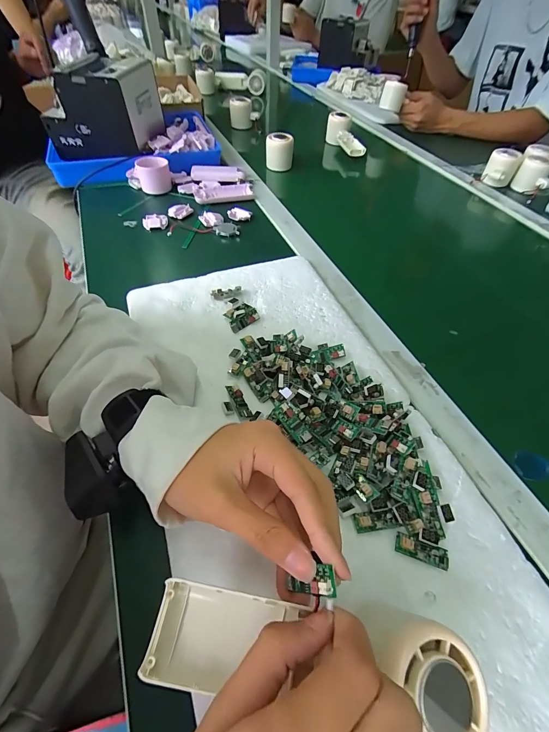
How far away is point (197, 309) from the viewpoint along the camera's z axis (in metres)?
0.399

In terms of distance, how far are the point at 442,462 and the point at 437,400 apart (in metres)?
0.077

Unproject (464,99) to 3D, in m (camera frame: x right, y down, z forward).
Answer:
(0.606, -0.846, 1.029)

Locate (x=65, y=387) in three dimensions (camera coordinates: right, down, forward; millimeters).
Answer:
(-167, 18, 259)

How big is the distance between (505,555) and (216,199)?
0.619 metres

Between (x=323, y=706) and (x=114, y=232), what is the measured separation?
24.26 inches

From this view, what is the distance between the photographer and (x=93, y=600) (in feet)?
1.094

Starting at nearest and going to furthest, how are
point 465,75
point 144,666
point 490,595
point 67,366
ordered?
point 144,666 → point 490,595 → point 67,366 → point 465,75

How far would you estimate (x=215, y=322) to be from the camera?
38.1 centimetres

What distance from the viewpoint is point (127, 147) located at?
0.594 m

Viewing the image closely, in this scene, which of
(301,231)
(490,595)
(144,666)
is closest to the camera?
(144,666)

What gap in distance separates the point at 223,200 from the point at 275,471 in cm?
53.6

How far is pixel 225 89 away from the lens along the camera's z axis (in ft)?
3.371

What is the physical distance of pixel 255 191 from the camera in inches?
24.01

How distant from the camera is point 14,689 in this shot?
0.872ft

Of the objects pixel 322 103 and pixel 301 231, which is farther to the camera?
pixel 322 103

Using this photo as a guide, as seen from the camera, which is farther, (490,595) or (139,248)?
(139,248)

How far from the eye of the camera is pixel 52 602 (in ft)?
0.903

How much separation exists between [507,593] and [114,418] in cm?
31.1

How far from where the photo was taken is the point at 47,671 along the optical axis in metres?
0.286

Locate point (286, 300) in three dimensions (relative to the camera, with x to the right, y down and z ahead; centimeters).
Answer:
(1.5, -8.2, 40.9)

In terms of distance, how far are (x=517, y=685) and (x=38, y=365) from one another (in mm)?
413
